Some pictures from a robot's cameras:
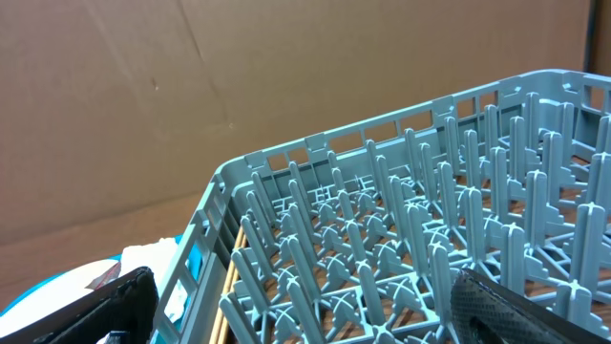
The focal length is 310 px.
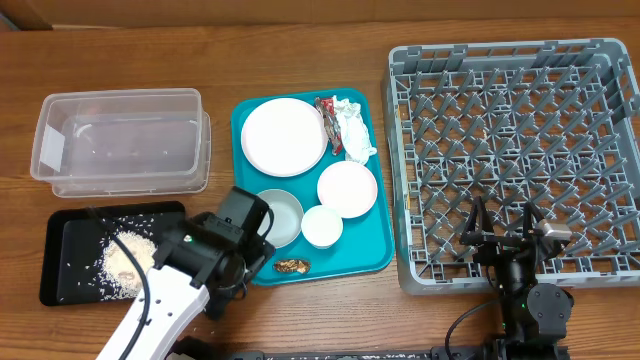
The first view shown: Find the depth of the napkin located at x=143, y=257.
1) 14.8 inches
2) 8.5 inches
1)
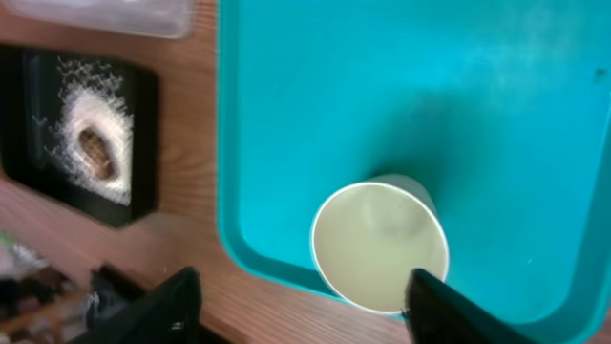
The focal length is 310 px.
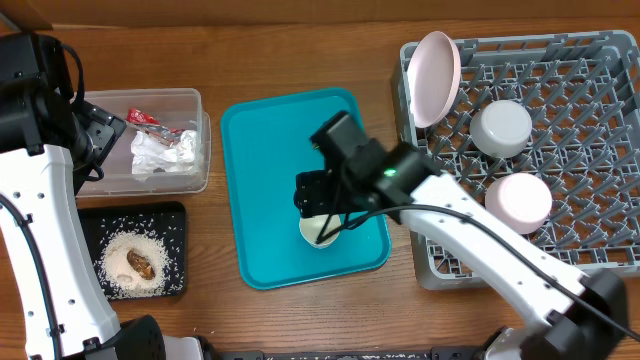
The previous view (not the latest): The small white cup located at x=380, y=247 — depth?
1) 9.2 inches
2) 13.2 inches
1)
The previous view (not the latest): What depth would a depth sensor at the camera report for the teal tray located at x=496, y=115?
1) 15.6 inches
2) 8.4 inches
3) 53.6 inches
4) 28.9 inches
2)
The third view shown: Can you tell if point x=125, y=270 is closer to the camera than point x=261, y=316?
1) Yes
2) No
2)
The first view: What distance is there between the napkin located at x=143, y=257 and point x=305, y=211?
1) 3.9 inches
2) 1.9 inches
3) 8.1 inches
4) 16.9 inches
3)
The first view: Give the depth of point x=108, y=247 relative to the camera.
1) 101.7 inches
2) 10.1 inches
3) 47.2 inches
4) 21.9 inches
4)
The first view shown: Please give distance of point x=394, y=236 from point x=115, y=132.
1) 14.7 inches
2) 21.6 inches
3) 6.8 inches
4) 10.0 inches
2)
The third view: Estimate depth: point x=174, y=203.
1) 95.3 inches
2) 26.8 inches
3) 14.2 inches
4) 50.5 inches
3)
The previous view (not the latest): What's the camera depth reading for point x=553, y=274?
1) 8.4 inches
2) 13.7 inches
1)
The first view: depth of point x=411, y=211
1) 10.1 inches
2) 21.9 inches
1)
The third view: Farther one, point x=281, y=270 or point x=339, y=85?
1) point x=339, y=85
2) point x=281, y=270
2)
